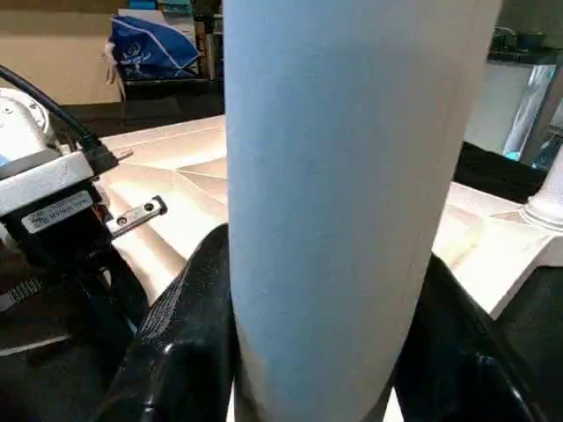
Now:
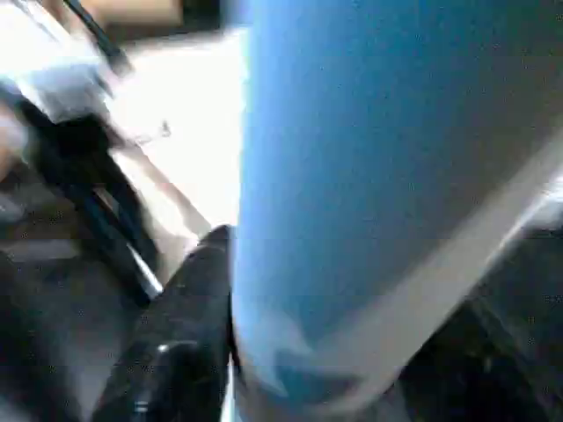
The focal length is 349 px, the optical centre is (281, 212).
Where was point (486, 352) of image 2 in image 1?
on the gripper
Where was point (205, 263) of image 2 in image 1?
on the gripper
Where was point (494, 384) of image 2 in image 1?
on the gripper
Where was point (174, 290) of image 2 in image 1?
on the gripper
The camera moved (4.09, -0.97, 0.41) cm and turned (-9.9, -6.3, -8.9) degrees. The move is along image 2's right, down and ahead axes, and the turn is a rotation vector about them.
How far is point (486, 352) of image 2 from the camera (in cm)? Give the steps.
In image 1: it moves with the camera, so can't triangulate
Depth ≈ 6.1 cm
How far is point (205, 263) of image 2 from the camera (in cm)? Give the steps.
In image 1: it moves with the camera, so can't triangulate
Depth ≈ 7.9 cm
